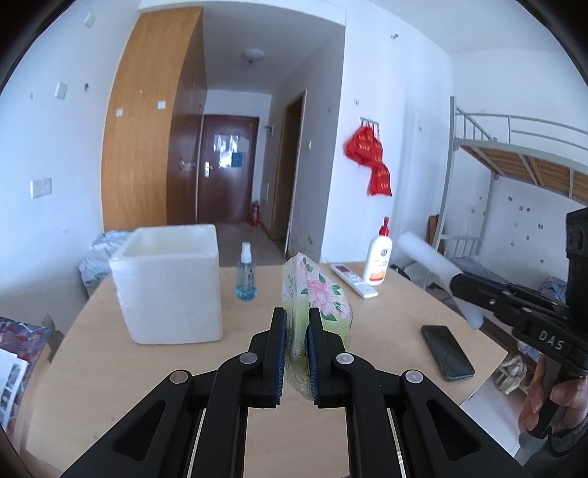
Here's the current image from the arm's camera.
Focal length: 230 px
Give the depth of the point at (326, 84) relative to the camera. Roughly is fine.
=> 1.6 m
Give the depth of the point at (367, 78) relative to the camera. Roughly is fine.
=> 1.4 m
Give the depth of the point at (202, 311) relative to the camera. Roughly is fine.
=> 0.3 m
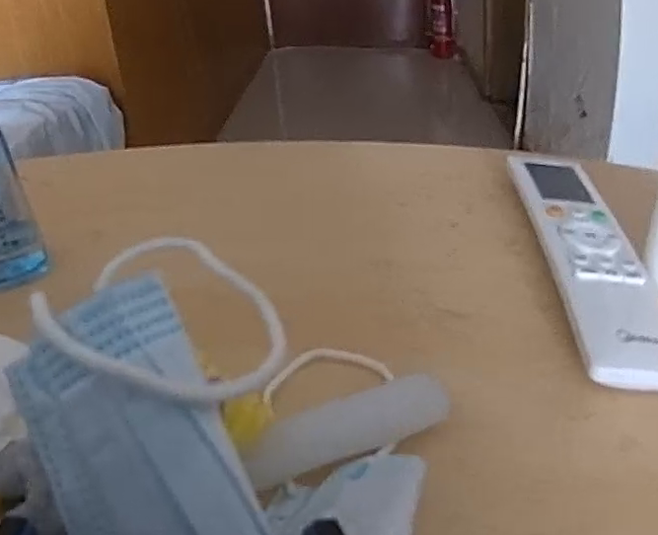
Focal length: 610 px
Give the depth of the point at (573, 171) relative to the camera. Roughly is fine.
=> 0.3 m
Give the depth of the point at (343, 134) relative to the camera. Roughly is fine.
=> 2.5 m
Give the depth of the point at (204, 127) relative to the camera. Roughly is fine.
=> 2.3 m
